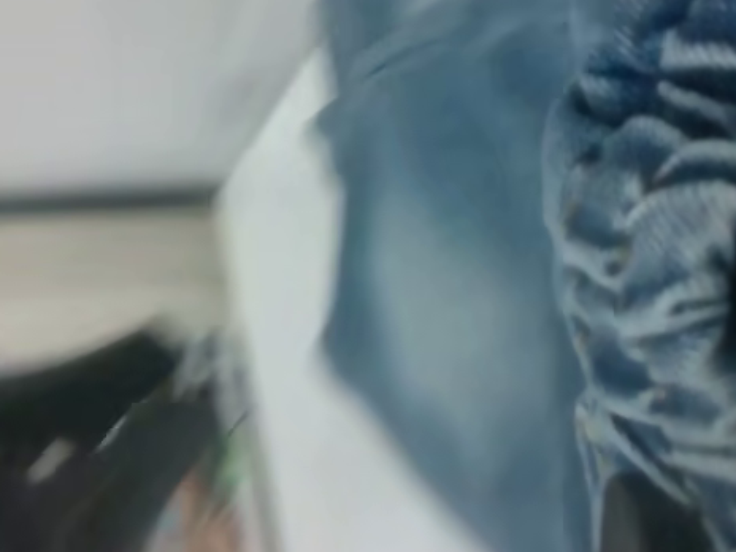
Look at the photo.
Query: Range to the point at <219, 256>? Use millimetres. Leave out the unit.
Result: 1019
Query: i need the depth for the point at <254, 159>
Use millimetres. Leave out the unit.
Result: 854
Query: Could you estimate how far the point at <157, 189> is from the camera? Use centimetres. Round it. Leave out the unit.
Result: 100
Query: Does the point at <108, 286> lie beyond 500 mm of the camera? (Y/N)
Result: Y
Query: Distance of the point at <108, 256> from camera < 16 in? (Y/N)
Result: N
